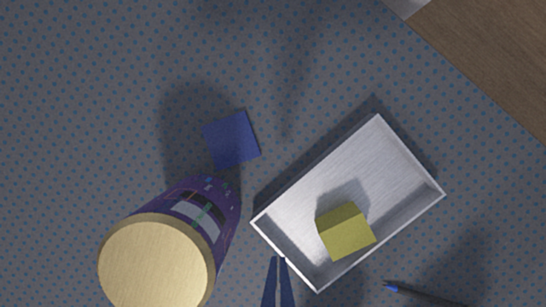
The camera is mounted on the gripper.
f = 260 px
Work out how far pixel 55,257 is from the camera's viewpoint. Pixel 55,257 sits 0.280m from the camera.
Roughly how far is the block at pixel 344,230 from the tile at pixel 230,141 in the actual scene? The distance separating the block at pixel 344,230 and the tile at pixel 230,141 is roughly 0.130m.
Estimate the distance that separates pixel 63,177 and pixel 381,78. In the real scene, pixel 63,177 and pixel 381,78 are separated by 0.326m, point to point.
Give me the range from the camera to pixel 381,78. Judging by eye, pixel 381,78 is 0.242m from the camera.
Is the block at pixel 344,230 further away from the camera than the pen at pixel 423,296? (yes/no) no
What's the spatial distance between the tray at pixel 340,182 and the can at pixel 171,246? The 3D distance between the tray at pixel 340,182 and the can at pixel 171,246 comes to 0.162m.
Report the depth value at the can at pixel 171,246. The can at pixel 171,246 is at a depth of 0.154m.
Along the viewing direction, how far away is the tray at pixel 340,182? The tray at pixel 340,182 sits 0.254m from the camera.
